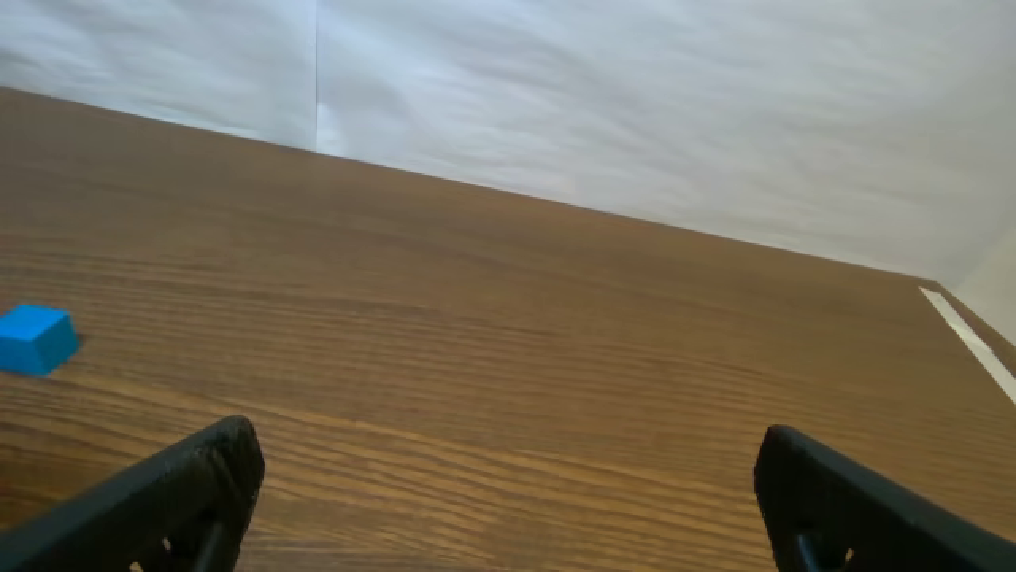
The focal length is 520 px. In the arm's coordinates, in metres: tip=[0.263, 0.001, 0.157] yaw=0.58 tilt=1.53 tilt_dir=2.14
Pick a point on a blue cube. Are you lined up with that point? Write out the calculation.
Blue cube: at (34, 337)
Spot straight below the gripper: below the image
Offset right in the image ≈ -0.236 m
Offset up in the image ≈ 0.151 m
Image right, in the arm's axes = (cos(yaw), sin(yaw)) = (cos(0.58), sin(0.58)) = (0.836, 0.548)
Image up, in the arm's axes = (-sin(yaw), cos(yaw)) = (-0.548, 0.836)
Move = offset right × image right + offset up × image up = -0.236 × (0.836, 0.548) + 0.151 × (-0.548, 0.836) = (-0.280, -0.003) m
New position = tip + move = (0.263, 0.001) + (-0.280, -0.003) = (-0.017, -0.002) m
Length of the move = √((-0.280)² + (-0.003)²) = 0.280 m
Lined up (within 0.02 m)? 0.280 ≥ 0.02, so no
